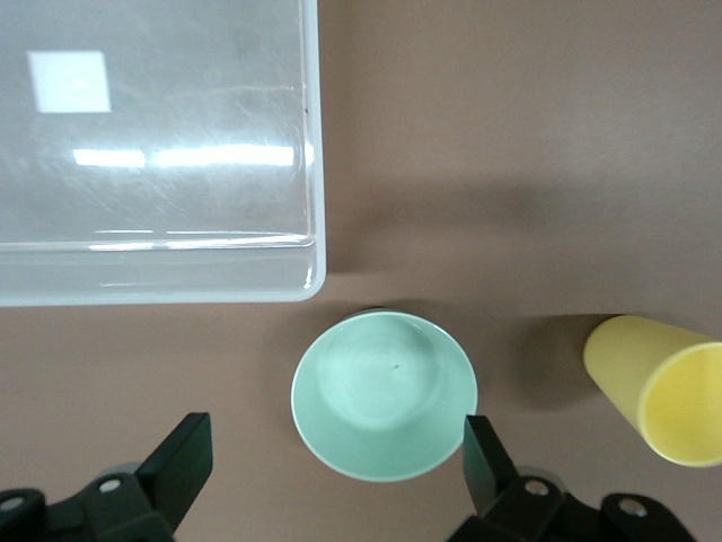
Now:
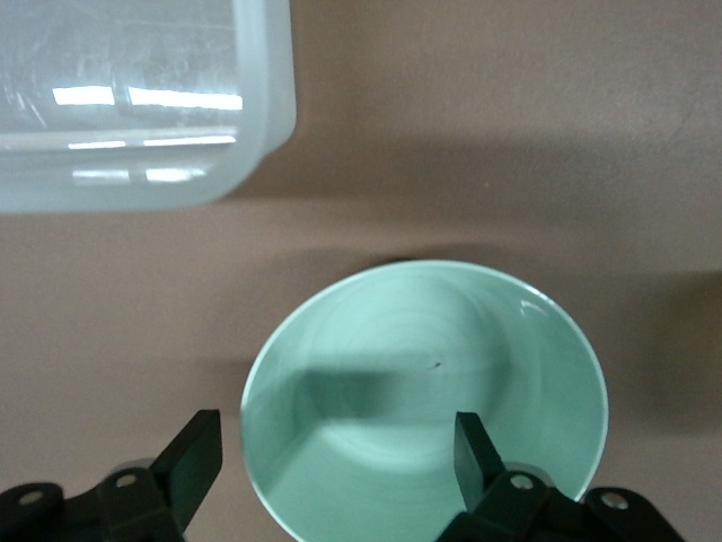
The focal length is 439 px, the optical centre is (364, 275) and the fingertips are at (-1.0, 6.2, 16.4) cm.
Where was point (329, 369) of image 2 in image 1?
[335, 370]
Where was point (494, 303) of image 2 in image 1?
[427, 332]
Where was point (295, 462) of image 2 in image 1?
[319, 423]
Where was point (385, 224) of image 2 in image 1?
[367, 288]
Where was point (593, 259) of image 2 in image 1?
[483, 308]
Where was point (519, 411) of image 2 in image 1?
[443, 392]
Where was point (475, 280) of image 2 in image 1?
[415, 319]
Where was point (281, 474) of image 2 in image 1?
[313, 428]
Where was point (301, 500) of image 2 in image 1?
[324, 443]
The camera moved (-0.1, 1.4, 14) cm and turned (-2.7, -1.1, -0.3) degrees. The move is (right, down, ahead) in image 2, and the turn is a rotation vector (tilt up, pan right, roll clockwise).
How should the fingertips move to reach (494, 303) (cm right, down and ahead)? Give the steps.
In image 1: (427, 332)
Lens distortion: small
Corrected for the turn = (427, 332) rotated by (2.7, 1.1, 0.3) degrees = (435, 312)
Shift in x = 435 − 494 = -59 px
Pixels from centre = 435 − 364 = 71 px
Depth = (focal length × move right − pixels from centre × move ahead) / shift = (439 × (-0.1) − 71 × 14) / (-59) = (-43.9 − 994) / (-59) = -1037.9 / (-59) = 17.6 cm
Right of the camera = (x − centre x) × depth / focal length = (494 − 364) × 17.6 / 439 = 5.2 cm
Down from the camera = (y − centre y) × depth / focal length = (303 − 275) × 17.6 / 439 = 1.1 cm
Offset = (right, down, depth) − fingertips = (5.2, 1.1, 17.6) − (-1.0, 6.2, 16.4) = (6.2, -5.1, 1.2) cm
Between the fingers? no
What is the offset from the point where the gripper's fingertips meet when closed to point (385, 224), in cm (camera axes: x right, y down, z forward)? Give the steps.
In image 1: (367, 288)
Lens distortion: small
Corrected for the turn = (367, 288) rotated by (2.7, 1.1, 0.3) degrees = (375, 267)
Shift in y = 267 − 224 = 43 px
Pixels from centre = 267 − 275 = -8 px
Depth = (focal length × move down − pixels from centre × move ahead) / shift = (439 × 1.4 − (-8) × 14) / 43 = (614.6 − (-112)) / 43 = 726.6 / 43 = 16.9 cm
Right of the camera = (x − centre x) × depth / focal length = (385 − 364) × 16.9 / 439 = 0.8 cm
Down from the camera = (y − centre y) × depth / focal length = (224 − 275) × 16.9 / 439 = -2.0 cm
Offset = (right, down, depth) − fingertips = (0.8, -2.0, 16.9) − (-1.0, 6.2, 16.4) = (1.8, -8.2, 0.5) cm
Between the fingers? no
